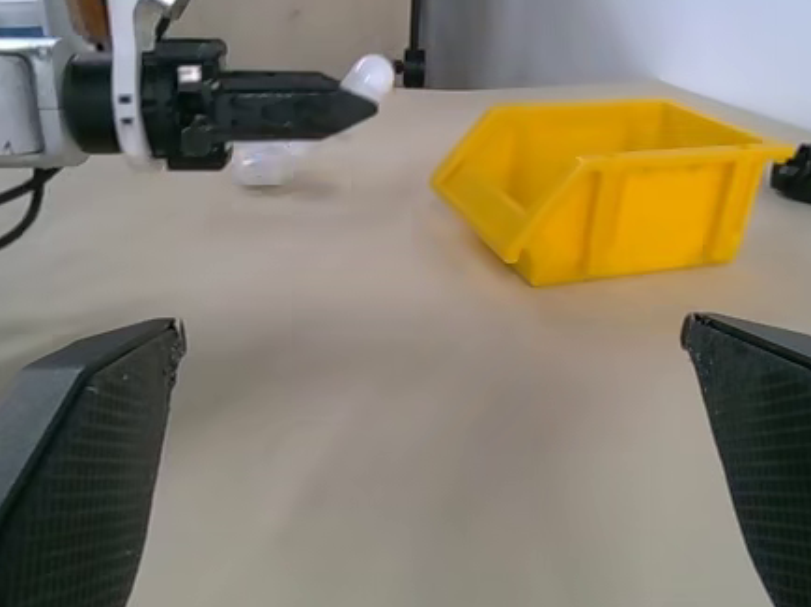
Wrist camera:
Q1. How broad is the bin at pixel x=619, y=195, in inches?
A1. 7.7 in.

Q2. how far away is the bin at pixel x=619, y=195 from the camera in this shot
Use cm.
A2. 41.7 cm.

